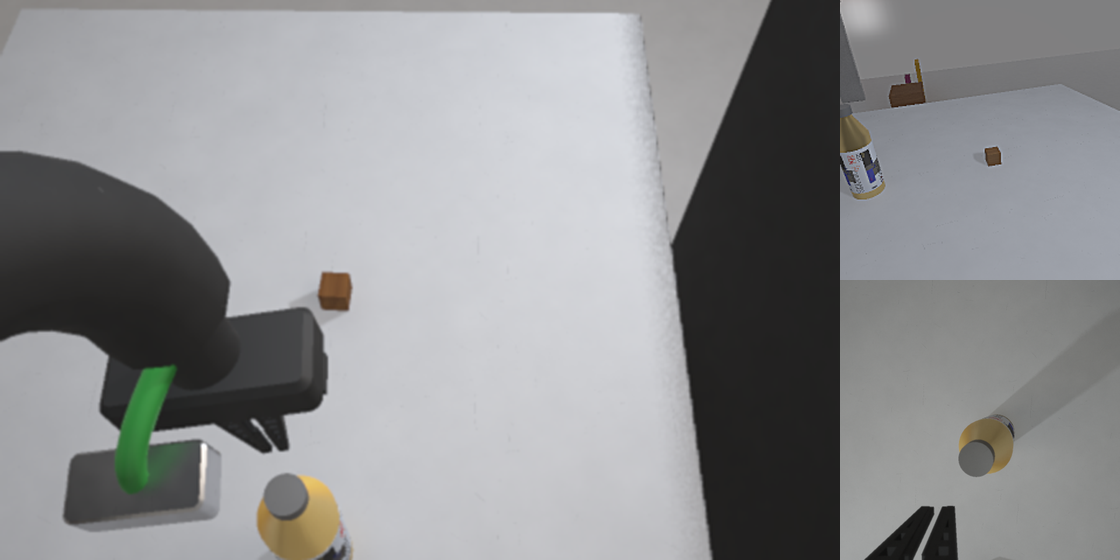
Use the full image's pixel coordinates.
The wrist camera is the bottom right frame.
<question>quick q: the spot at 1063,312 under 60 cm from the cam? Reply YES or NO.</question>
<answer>YES</answer>
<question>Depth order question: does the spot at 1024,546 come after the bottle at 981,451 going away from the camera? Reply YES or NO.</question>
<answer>YES</answer>
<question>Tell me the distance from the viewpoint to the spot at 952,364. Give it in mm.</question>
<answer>340 mm</answer>
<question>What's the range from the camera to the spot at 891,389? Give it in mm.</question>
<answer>364 mm</answer>
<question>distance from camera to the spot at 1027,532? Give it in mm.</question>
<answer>336 mm</answer>
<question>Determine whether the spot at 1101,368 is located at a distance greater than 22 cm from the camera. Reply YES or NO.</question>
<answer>YES</answer>
